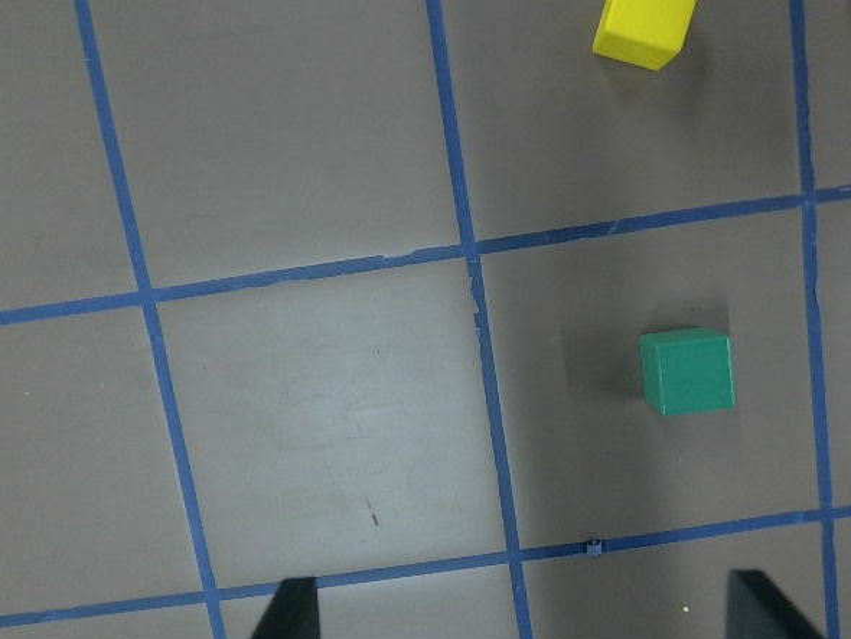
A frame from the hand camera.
### What up/down adjustment of the end effector, in its own frame, centers it on the green cube?
up 1.4cm

### Quick one: lateral offset from the jaws to the green cube?
right 13.1cm

### how far ahead of the gripper tips is the green cube along its axis
28.5cm

